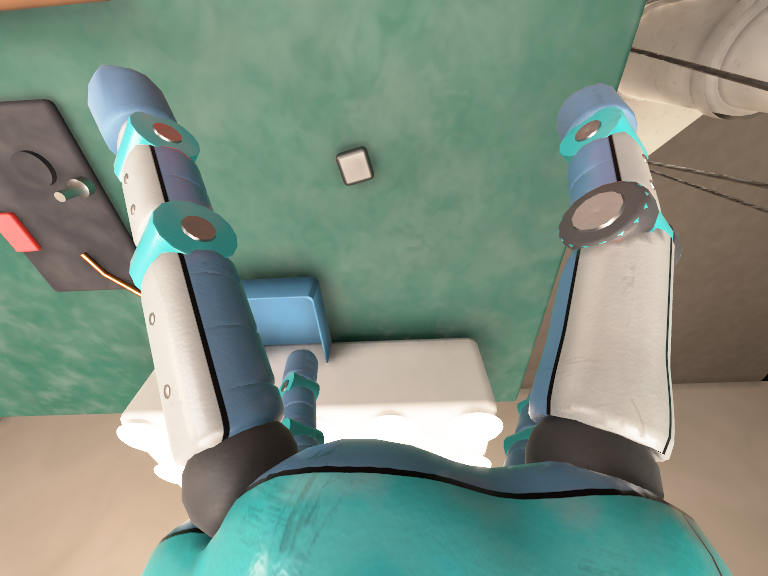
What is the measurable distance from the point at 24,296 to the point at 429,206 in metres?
0.572

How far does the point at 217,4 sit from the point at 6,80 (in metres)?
0.219

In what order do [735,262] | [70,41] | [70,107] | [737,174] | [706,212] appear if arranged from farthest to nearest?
[735,262] > [706,212] > [737,174] > [70,107] > [70,41]

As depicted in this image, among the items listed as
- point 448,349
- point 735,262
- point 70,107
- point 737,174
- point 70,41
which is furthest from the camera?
point 735,262

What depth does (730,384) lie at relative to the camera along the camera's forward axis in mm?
1725

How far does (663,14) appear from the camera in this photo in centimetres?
58.3

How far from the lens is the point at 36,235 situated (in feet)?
1.246

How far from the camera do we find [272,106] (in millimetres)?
312

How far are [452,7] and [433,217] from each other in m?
0.188

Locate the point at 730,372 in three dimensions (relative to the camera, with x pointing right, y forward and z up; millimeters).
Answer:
(1827, 1689, -445)

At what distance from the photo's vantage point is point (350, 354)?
0.464 meters

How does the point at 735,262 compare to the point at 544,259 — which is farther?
the point at 735,262

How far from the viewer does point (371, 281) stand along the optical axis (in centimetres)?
43.5

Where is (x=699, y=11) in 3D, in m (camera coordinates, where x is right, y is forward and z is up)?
(0.505, 0.513, 0.443)

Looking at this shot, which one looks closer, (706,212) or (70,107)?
(70,107)

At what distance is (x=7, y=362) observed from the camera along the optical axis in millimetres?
530

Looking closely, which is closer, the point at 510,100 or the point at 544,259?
the point at 510,100

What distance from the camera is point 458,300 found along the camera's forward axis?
1.491ft

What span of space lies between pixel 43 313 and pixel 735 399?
265.2 centimetres

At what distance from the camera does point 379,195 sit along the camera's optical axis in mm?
364

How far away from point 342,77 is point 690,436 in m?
2.118

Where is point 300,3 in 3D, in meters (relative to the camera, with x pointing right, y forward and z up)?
(-0.070, 0.267, 0.237)

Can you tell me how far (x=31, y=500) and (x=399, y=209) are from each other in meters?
2.172
